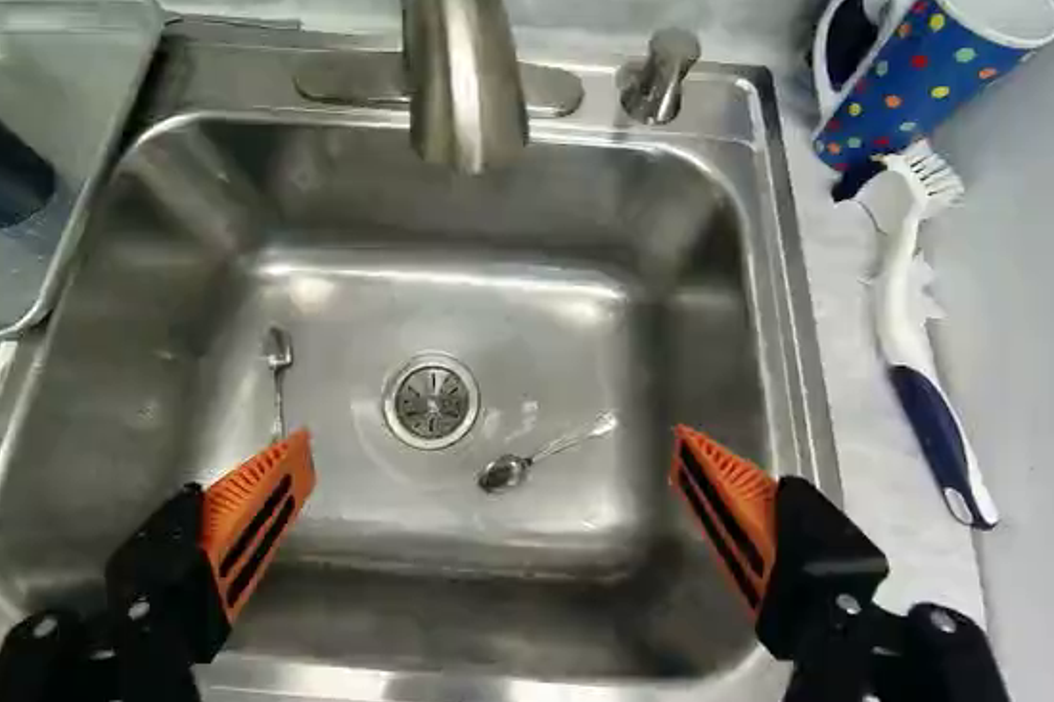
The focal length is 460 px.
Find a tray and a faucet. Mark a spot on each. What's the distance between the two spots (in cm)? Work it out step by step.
Tray: pixel (79, 58), depth ≈ 42.0 cm
Faucet: pixel (455, 29), depth ≈ 17.5 cm
Difference across the image ≈ 39.6 cm
Depth difference = 42.0 − 17.5 = 24.5 cm
Total distance = √(difference across the image² + depth difference²) = √(39.6² + 24.5²) = 46.6 cm
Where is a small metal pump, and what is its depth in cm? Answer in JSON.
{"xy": [662, 75], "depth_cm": 37.6}
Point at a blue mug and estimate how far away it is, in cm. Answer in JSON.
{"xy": [932, 75], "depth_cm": 29.9}
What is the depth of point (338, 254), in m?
0.56
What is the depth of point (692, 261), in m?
0.45
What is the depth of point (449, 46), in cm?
17.6
